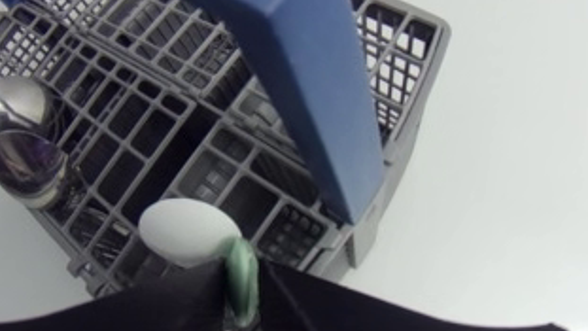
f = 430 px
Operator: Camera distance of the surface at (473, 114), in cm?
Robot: Around 25.9 centimetres.
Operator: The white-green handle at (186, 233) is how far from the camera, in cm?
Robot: Around 10.5 centimetres.
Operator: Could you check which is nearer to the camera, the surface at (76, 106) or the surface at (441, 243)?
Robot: The surface at (76, 106).
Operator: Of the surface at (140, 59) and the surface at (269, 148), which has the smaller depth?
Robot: The surface at (269, 148).
